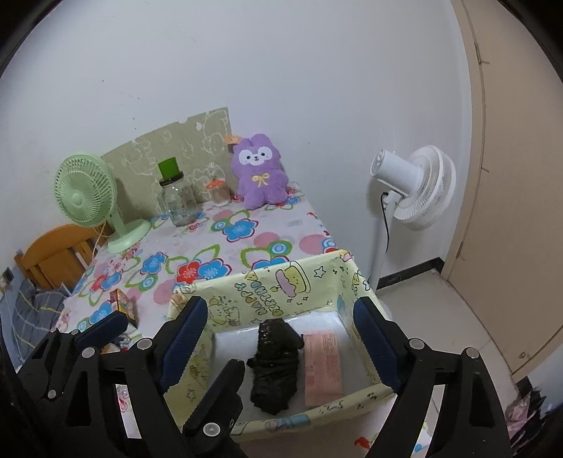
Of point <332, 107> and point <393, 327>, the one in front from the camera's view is point <393, 327>.
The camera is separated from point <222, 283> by 0.215 m.
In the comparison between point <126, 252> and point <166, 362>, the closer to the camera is point <166, 362>.
